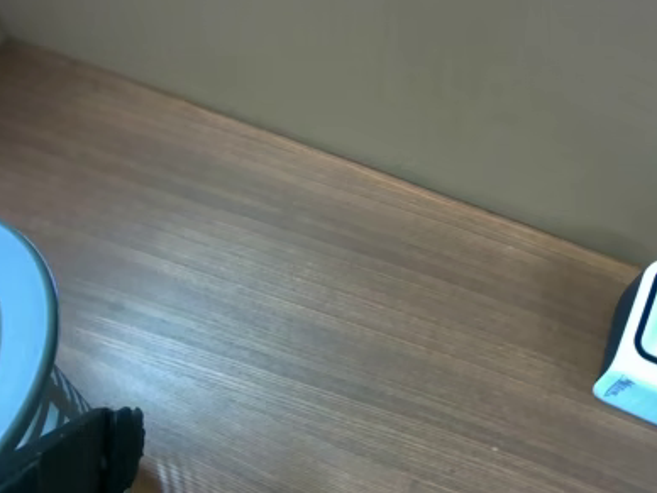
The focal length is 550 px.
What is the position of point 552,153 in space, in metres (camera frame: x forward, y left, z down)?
(0.486, -0.208, -0.086)

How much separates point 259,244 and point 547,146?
0.963 feet

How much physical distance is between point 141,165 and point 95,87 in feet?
0.452

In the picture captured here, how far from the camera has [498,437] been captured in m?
0.457

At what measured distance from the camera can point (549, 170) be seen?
1.645ft

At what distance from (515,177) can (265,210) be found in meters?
0.259

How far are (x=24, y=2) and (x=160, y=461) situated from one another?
1.743 ft

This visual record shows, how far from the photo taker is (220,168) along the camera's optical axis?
2.017 ft

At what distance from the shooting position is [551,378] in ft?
1.583

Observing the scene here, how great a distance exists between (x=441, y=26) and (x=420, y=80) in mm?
60

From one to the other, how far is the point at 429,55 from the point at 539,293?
10.00 inches

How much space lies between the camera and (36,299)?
0.223m

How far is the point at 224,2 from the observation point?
527 mm

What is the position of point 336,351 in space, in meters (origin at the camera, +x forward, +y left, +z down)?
(0.502, -0.008, 0.095)

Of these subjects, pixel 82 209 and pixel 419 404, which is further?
pixel 82 209

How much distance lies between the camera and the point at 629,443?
1.477 feet

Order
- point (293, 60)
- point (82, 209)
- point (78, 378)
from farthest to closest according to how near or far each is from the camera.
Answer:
point (82, 209) → point (293, 60) → point (78, 378)

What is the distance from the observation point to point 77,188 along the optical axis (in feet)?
1.973

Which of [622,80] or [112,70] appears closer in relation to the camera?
[622,80]

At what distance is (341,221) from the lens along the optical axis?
1.892 ft

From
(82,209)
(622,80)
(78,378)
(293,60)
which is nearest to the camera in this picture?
(622,80)

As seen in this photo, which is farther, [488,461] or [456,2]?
[488,461]

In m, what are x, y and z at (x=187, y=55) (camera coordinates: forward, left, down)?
(0.609, 0.149, -0.205)
